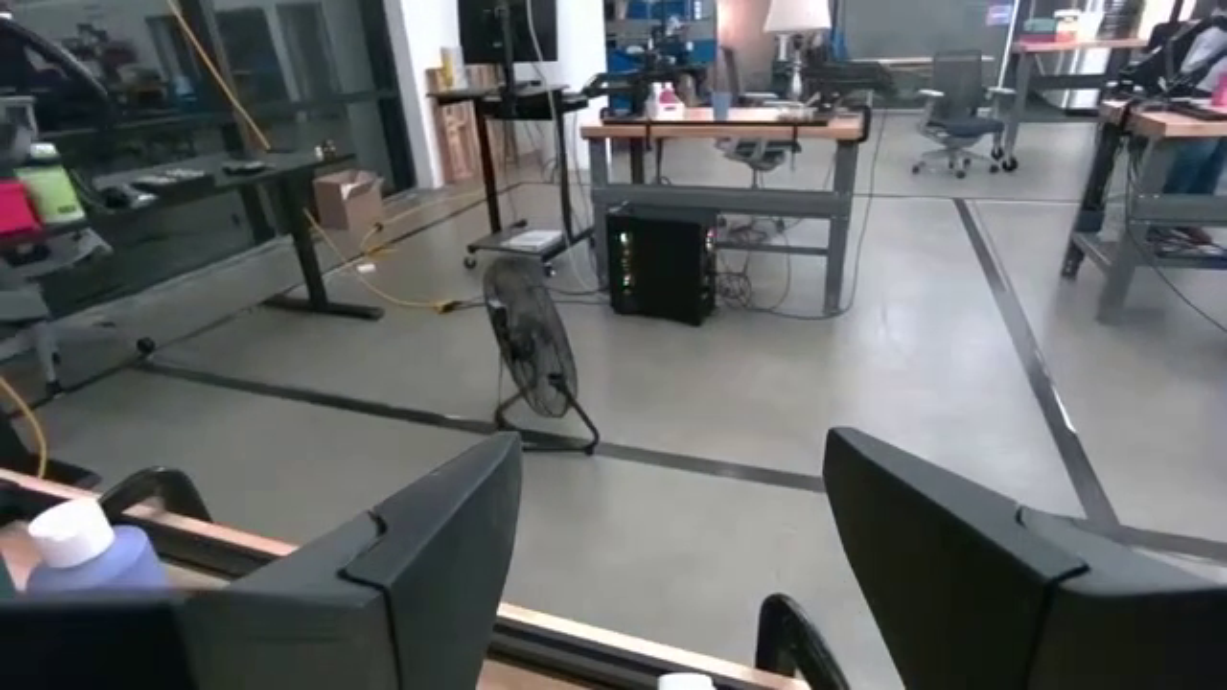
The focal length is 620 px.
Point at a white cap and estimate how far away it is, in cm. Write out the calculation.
Location: (69, 529)
Endpoints: (58, 505), (85, 560)
Apparent size = √((85 − 58)² + (560 − 505)²) = 61 px
Real size ≈ 3.2 cm
Distance from the camera = focal length × real size ÷ apparent size = 620 × 3.2 ÷ 61 = 32.5 cm
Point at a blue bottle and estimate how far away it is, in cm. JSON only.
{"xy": [100, 556], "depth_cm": 30.9}
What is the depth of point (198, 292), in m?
3.490
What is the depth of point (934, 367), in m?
2.423
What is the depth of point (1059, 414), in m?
2.096
